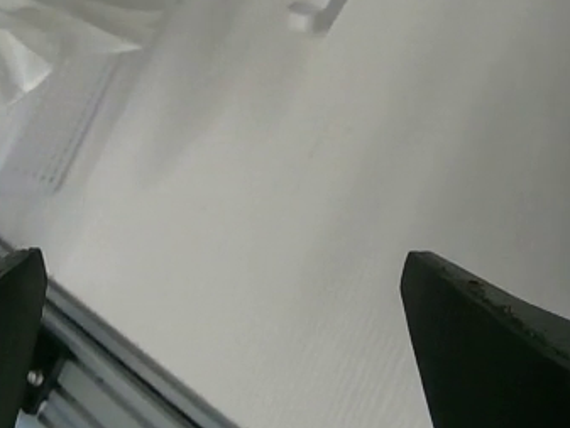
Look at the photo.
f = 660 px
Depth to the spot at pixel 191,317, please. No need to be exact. It's 21 in away.
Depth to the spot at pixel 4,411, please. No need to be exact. It's 5 in away.
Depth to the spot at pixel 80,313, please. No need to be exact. It's 23 in away.
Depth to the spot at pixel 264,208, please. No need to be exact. It's 21 in away.
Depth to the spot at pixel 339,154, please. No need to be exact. It's 20 in away.
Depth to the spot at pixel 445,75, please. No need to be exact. It's 19 in away.
